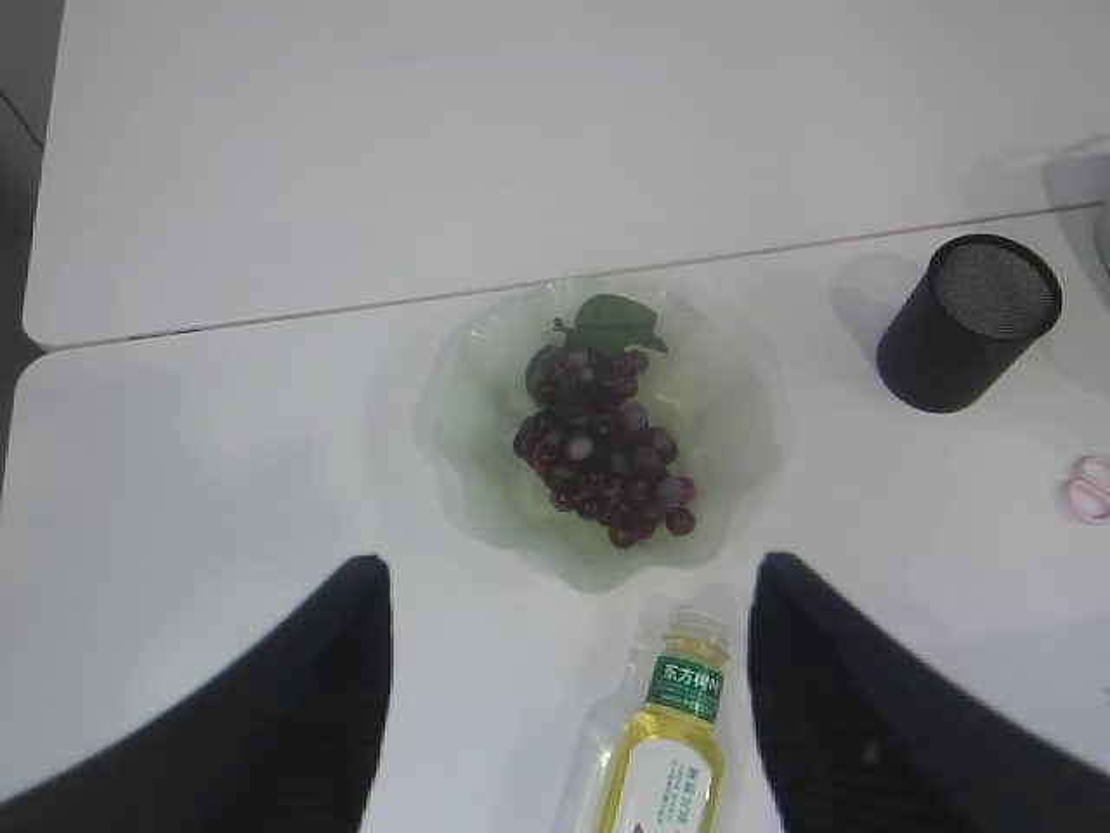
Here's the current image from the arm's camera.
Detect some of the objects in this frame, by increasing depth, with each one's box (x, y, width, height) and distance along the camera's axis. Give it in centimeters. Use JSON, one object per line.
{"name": "bottle with yellow liquid", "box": [597, 609, 131, 224], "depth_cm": 45.4}
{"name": "purple grape bunch", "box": [513, 344, 184, 204], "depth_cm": 52.2}
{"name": "black mesh pen holder", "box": [878, 234, 185, 179], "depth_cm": 56.4}
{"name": "translucent green bowl", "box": [421, 276, 363, 316], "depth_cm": 58.8}

